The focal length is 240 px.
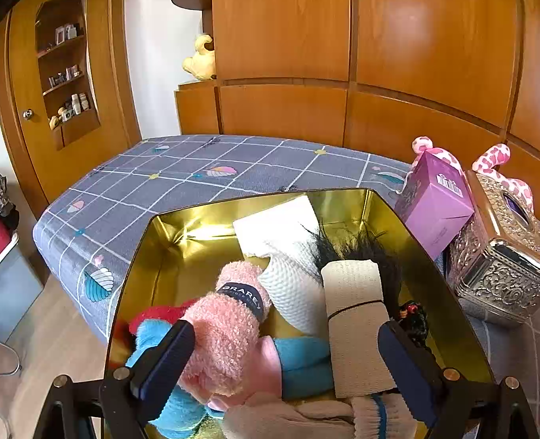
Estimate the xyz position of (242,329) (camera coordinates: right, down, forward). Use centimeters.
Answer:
(-1.6, 6.2, 12.9)

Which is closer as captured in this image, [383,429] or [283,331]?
[383,429]

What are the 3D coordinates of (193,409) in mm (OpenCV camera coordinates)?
(-51, 115, 112)

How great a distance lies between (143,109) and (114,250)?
1.688 meters

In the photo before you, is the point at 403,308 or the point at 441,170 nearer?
the point at 403,308

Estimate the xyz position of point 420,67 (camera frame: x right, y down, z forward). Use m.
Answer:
(0.309, -0.345, 0.374)

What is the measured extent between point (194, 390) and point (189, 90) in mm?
840

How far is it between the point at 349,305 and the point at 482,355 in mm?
115

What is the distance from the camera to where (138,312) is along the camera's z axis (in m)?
0.195

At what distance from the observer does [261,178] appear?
1.427ft

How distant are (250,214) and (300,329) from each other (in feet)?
0.504

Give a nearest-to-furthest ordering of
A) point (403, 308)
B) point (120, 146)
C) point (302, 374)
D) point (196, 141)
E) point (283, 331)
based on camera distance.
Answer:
point (302, 374), point (403, 308), point (283, 331), point (196, 141), point (120, 146)

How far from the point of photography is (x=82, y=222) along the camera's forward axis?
38.0cm

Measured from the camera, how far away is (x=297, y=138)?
62.5 centimetres

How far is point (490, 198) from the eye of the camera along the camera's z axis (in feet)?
0.577

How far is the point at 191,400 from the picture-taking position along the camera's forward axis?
11.2 cm

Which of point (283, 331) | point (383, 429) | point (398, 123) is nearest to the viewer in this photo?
point (383, 429)

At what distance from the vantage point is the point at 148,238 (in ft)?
0.817

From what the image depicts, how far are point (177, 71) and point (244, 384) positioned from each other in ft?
5.355

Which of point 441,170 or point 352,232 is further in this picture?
point 352,232

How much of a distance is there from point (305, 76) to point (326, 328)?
1.831 ft

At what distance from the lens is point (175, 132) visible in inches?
60.67

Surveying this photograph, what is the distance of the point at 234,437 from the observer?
0.308 ft
